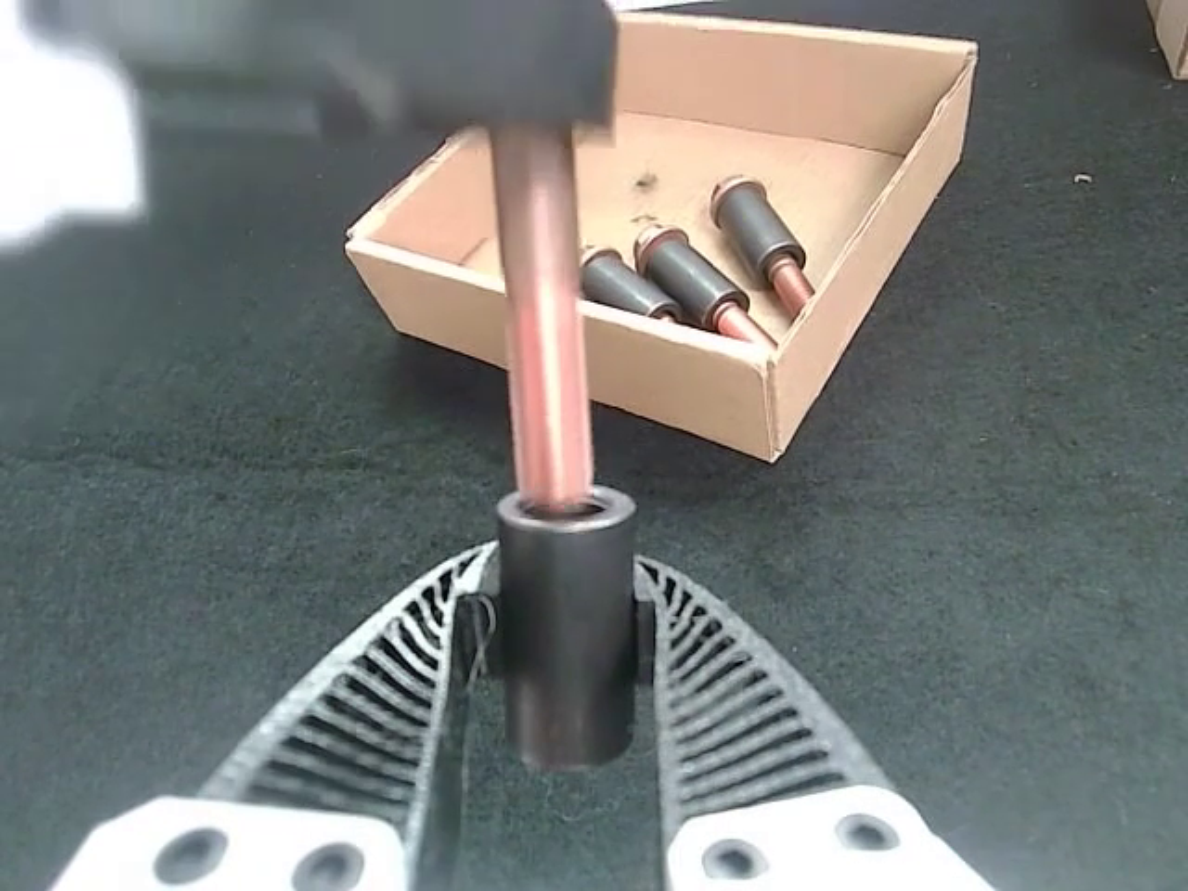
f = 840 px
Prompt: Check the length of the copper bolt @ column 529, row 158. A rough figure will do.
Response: 0.05 m.

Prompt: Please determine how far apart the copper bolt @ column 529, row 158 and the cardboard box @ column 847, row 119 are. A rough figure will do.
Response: 0.23 m.

